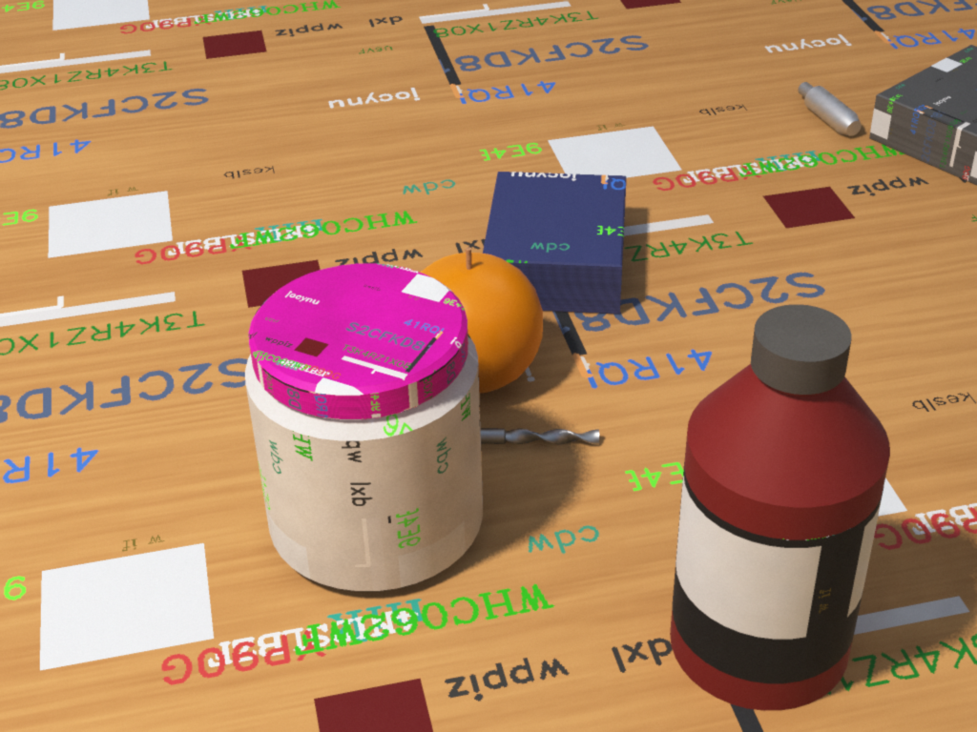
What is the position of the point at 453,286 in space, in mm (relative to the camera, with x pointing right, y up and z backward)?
(-15, 35, -625)

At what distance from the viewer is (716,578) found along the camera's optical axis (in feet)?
1.59

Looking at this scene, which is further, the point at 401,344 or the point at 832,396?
the point at 401,344

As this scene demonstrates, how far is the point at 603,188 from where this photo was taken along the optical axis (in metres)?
0.74

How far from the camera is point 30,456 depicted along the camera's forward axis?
0.63 meters

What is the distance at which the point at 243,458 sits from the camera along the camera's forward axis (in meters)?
0.63

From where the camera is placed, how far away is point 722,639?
0.50 meters

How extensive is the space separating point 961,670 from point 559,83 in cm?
48.5

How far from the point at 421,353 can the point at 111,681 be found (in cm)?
16.8

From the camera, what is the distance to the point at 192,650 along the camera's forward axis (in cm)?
54.2

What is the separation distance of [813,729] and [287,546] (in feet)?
0.68

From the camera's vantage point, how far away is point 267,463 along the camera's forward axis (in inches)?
21.25

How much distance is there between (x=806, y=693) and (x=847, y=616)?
35 millimetres

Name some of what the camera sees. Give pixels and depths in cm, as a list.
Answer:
- bottle (778, 518): 45.7 cm
- jar (366, 425): 50.9 cm

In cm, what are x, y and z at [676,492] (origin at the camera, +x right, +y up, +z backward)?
(7.9, -5.3, -60.5)

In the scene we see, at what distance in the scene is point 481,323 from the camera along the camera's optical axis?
619mm

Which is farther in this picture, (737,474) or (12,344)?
(12,344)

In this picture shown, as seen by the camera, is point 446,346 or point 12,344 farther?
point 12,344
